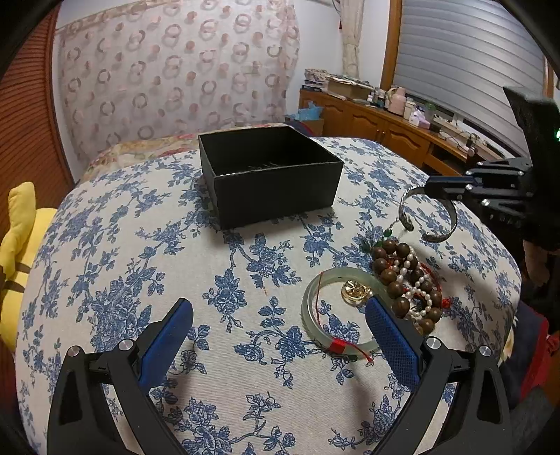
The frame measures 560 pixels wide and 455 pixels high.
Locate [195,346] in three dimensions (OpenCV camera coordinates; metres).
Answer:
(-0.055, 0.070, 0.120)

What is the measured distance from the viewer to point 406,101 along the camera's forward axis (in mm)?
1207

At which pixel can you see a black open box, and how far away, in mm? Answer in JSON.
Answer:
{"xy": [269, 175], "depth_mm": 176}

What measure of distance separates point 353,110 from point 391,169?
1.46 metres

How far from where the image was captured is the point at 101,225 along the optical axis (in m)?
0.19

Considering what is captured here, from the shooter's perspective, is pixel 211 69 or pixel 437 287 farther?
pixel 211 69

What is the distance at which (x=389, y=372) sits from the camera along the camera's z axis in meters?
0.11

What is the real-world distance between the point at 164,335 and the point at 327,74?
7.723 feet

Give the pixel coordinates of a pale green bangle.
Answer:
(324, 315)

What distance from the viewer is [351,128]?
152.9 centimetres

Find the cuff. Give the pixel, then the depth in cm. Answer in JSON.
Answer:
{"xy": [445, 228], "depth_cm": 23.5}

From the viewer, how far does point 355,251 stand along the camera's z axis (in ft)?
0.63

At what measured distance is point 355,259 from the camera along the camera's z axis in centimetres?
18.5

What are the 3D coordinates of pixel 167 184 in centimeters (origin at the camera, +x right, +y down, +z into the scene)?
(-15.0, -7.2, 25.4)

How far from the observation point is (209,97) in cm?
160.6

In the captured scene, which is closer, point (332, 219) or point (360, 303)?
point (360, 303)

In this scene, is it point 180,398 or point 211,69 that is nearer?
point 180,398

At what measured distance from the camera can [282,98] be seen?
187.6 centimetres

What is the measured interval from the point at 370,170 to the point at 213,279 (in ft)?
1.00

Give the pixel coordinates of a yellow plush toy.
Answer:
(17, 238)

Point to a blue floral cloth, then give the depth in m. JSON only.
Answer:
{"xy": [139, 245], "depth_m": 0.175}

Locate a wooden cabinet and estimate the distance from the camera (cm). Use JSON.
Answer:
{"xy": [378, 123], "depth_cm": 128.1}

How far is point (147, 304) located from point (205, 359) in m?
0.06
